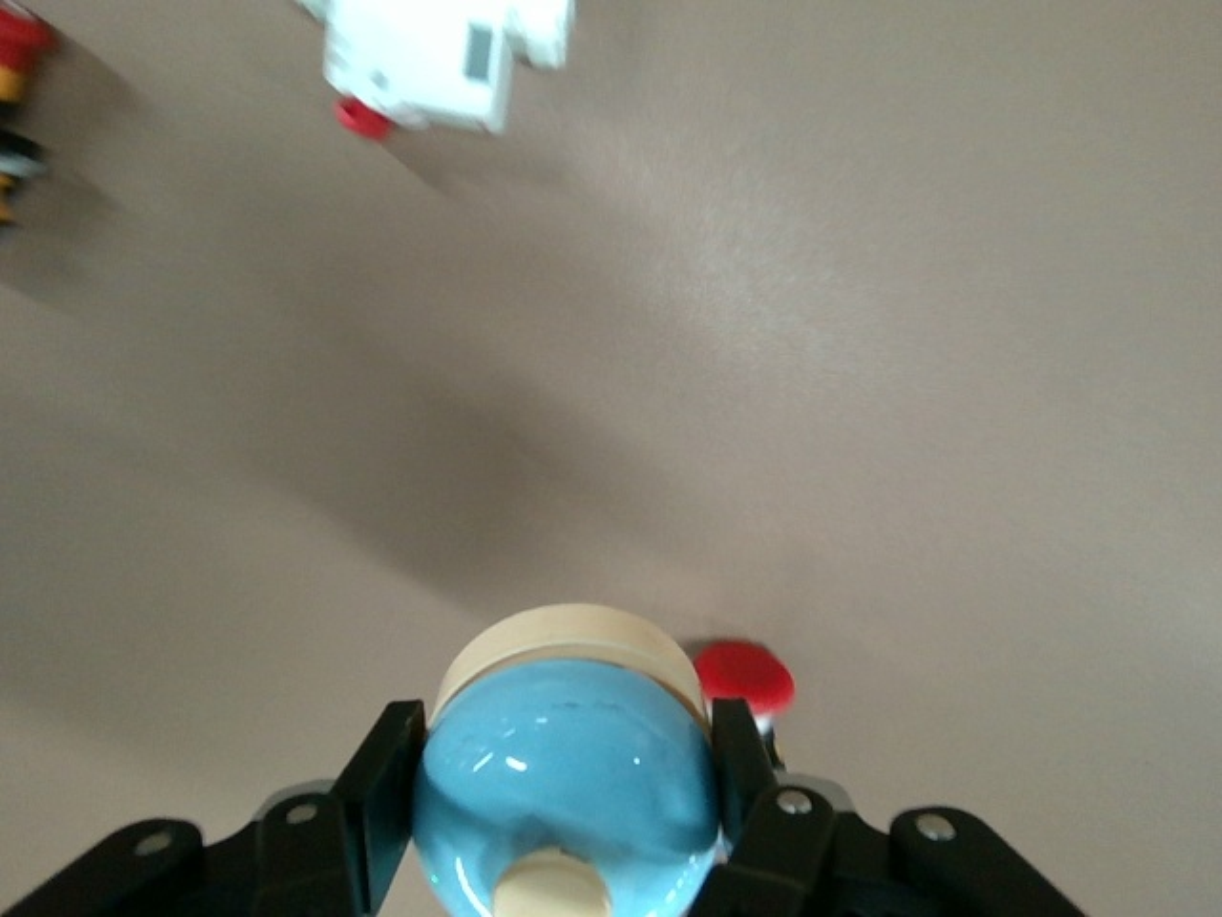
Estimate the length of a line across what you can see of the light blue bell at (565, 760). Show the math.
True size ≈ 5.3 cm
Edge pixels: (421, 760), (711, 760)
Size in the image = 711 - 421 = 290 px
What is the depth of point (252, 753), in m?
0.29
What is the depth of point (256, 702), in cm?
28.2
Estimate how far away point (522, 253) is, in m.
0.24
